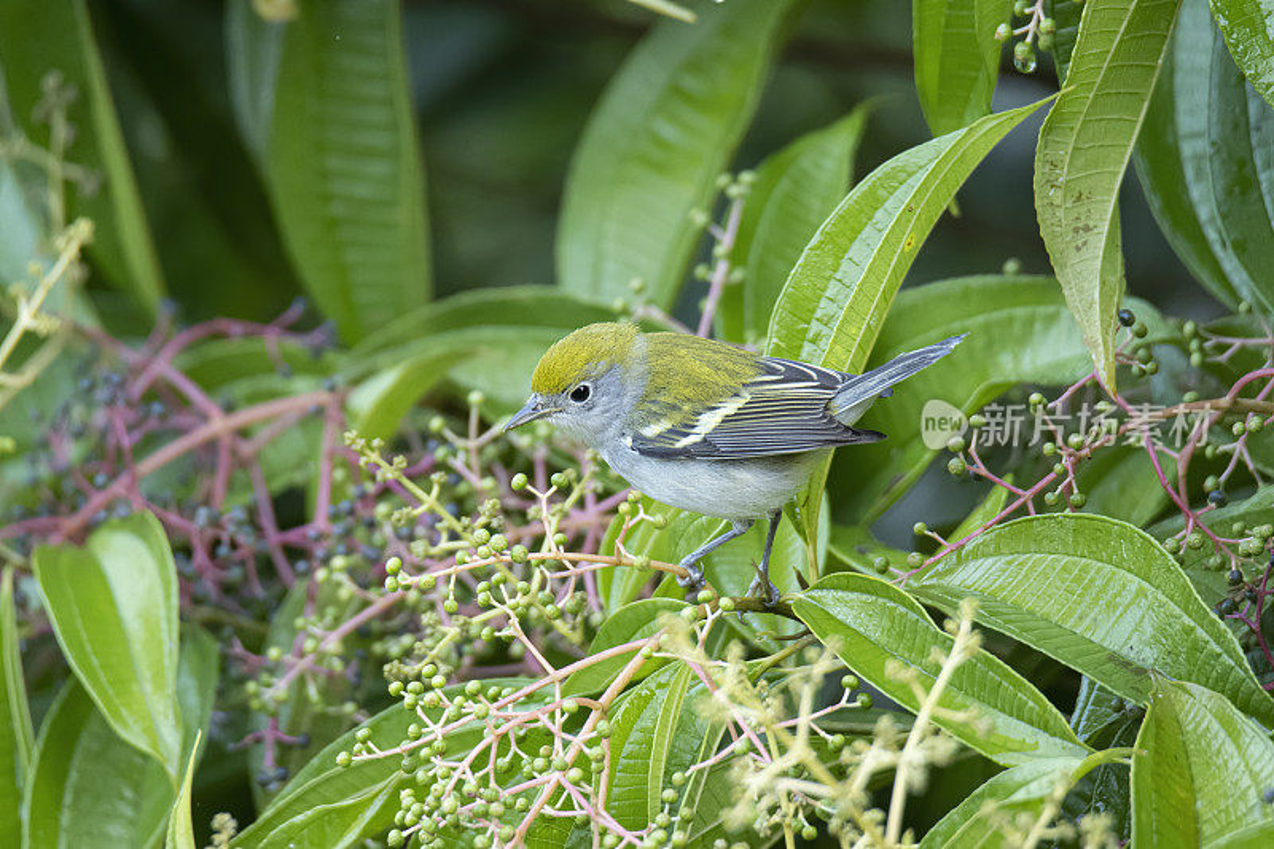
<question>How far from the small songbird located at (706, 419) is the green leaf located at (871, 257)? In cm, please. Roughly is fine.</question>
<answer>Straight line: 7 cm.</answer>
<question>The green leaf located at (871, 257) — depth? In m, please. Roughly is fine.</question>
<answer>Approximately 0.39 m.</answer>
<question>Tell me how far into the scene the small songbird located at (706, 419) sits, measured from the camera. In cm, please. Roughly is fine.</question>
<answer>About 43 cm.</answer>
